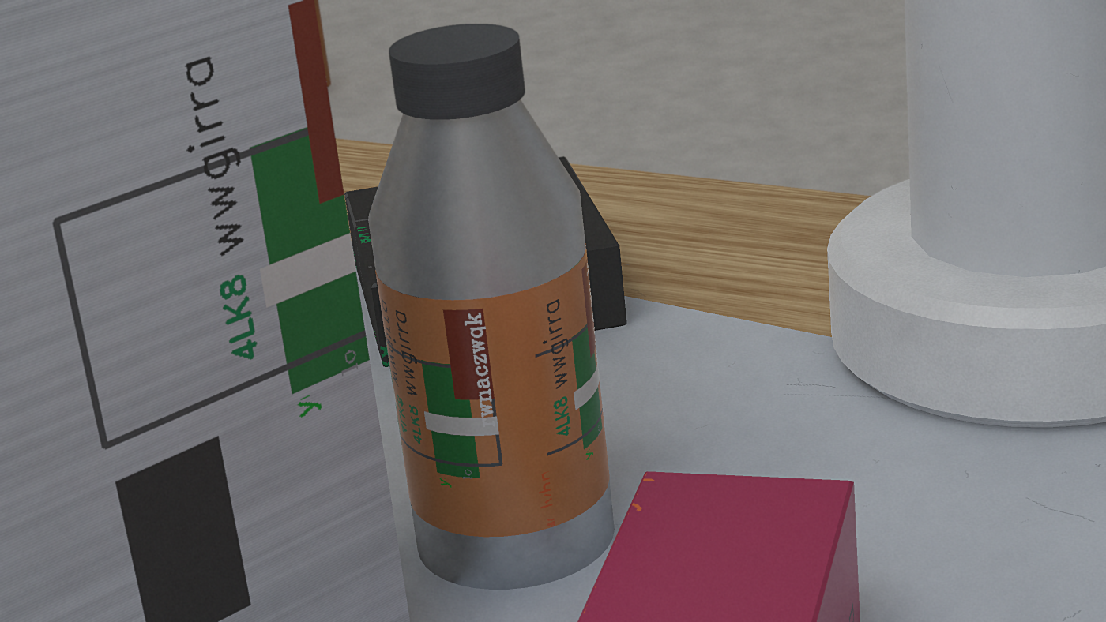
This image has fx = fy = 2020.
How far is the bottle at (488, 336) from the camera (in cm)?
48.5
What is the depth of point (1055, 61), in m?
0.515
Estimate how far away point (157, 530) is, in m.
0.400
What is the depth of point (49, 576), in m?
0.386
